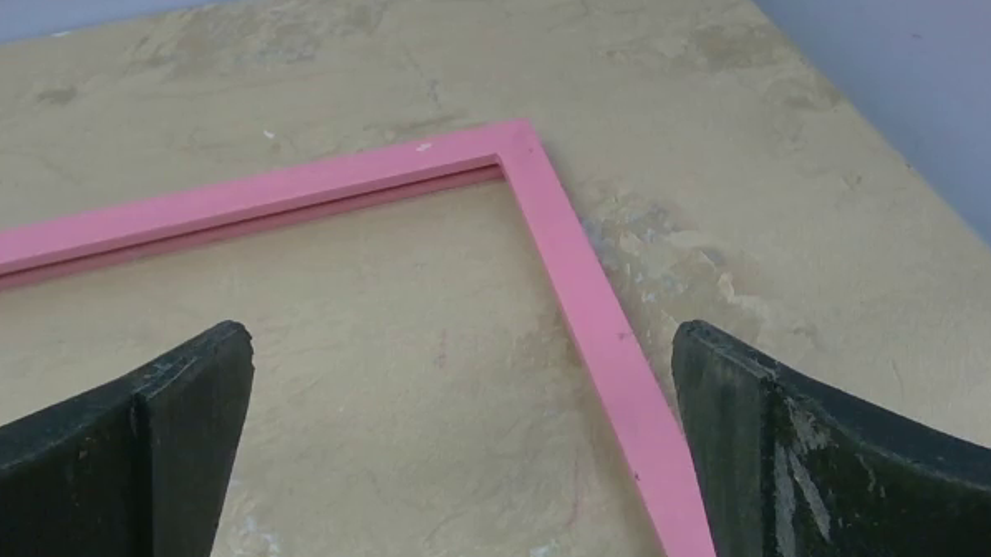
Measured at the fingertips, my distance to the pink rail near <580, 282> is 0.141 m.
